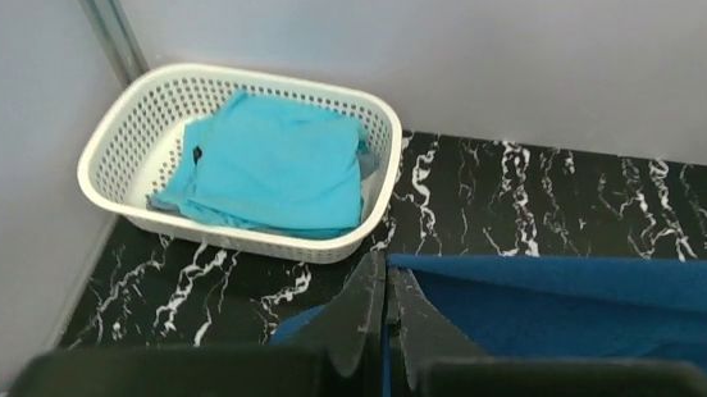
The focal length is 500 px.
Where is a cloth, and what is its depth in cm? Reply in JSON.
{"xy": [270, 164], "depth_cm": 60.6}
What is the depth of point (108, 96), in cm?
62.7
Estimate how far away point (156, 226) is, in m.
0.570
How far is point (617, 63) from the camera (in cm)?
60.4
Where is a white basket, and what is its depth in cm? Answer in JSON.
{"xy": [131, 156], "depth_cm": 62.6}
